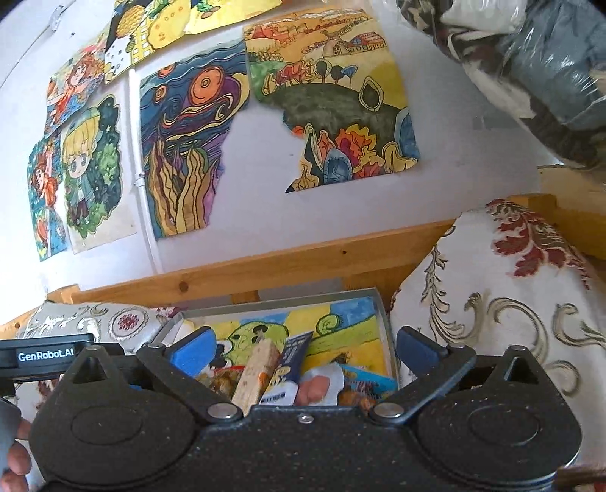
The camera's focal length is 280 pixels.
nearest pick (the point at (389, 387), the point at (342, 241))	The point at (389, 387)
nearest pick (the point at (95, 142), the point at (513, 343))	The point at (513, 343)
lens-to-point at (121, 212) distance	53.0 cm
direct distance the point at (375, 210)–the point at (513, 343)	34.3 cm
measured depth of the point at (375, 210)	47.6 cm
distance from camera to the point at (196, 209)	51.1 cm
